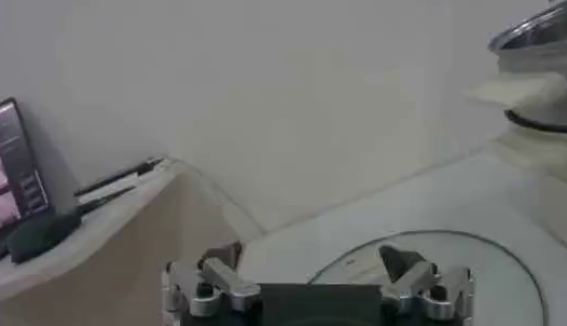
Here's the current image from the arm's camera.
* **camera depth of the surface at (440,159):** 0.666 m
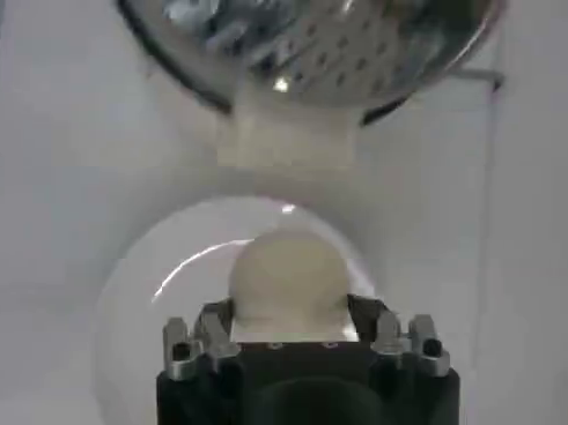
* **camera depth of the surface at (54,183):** 0.379 m
